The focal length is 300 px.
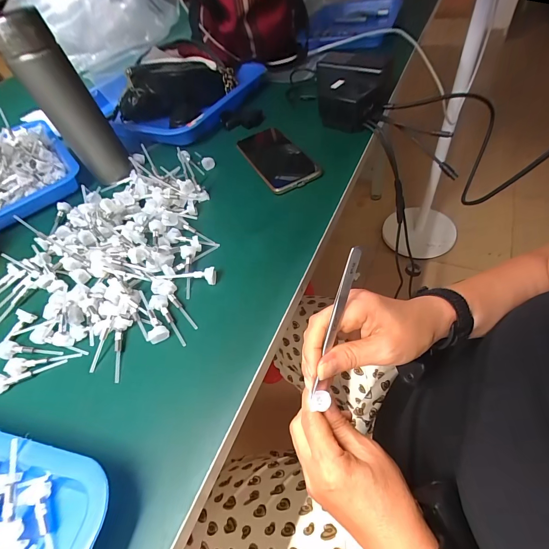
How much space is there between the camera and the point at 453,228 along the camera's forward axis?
3.915ft

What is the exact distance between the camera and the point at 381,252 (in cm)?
129.5

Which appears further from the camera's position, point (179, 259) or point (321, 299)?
point (321, 299)

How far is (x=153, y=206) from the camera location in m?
0.403

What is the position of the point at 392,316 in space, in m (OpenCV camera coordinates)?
(0.096, 0.034, 0.231)

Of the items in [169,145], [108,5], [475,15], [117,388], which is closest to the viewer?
[117,388]

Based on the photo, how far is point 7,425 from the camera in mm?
279

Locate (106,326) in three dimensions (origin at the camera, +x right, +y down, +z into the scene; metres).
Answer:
(-0.168, 0.054, 0.315)

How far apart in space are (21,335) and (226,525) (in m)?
0.349

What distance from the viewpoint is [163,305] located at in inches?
13.01

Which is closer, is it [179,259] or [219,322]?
[219,322]

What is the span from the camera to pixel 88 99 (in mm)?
458

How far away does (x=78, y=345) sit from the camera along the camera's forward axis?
1.070 feet

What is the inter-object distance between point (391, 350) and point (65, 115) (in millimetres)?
516

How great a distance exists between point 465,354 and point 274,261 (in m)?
0.239

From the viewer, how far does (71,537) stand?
8.19 inches

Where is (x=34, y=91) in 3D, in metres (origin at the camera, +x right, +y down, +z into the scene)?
(-0.305, -0.233, 0.427)

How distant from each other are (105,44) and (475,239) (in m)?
1.430

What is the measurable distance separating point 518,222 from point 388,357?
53.83 inches

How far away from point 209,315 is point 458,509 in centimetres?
28.2

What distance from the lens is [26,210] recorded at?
0.505 meters

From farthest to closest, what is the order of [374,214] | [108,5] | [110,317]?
[374,214] > [108,5] > [110,317]

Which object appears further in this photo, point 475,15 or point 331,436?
point 475,15
